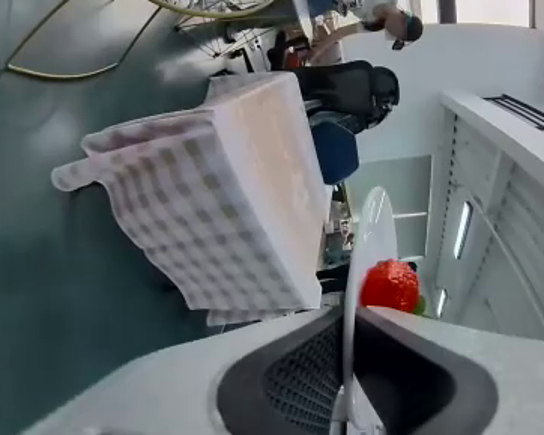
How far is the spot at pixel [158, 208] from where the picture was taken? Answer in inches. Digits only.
21.5
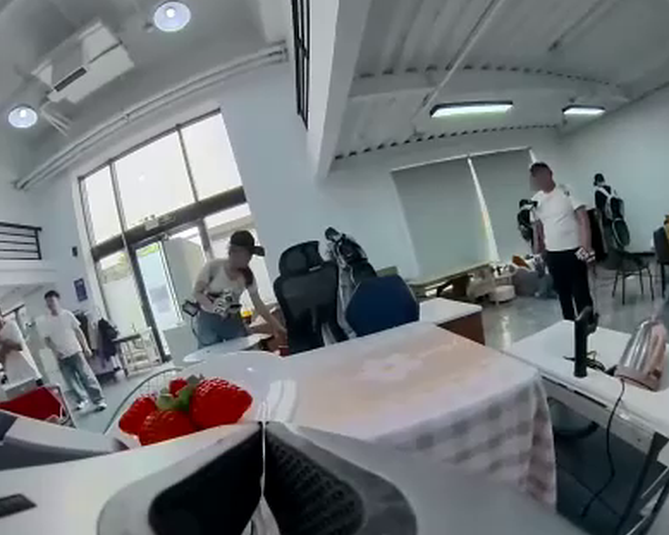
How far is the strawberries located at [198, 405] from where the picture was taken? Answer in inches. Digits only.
5.2
